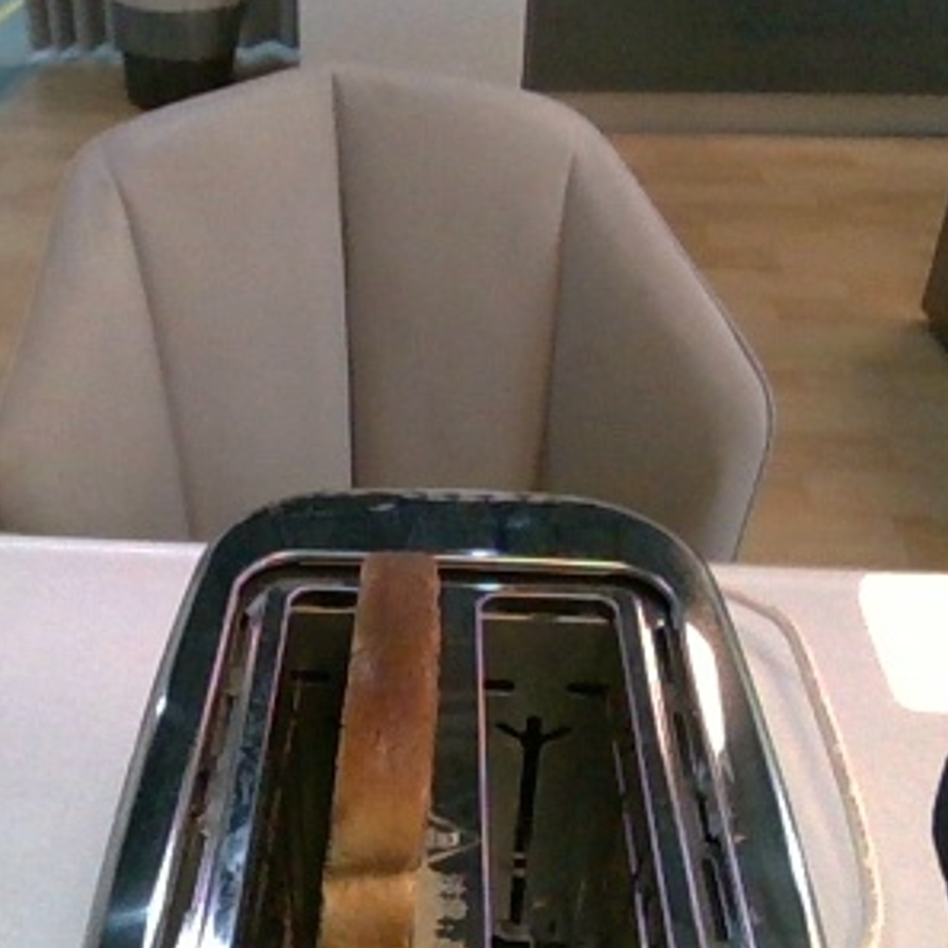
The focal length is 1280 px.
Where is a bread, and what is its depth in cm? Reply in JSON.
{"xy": [394, 655], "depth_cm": 28.3}
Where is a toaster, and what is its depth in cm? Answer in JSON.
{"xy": [636, 911], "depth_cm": 28.1}
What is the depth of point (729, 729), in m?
0.308
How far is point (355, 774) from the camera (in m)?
0.255
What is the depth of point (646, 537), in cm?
37.0
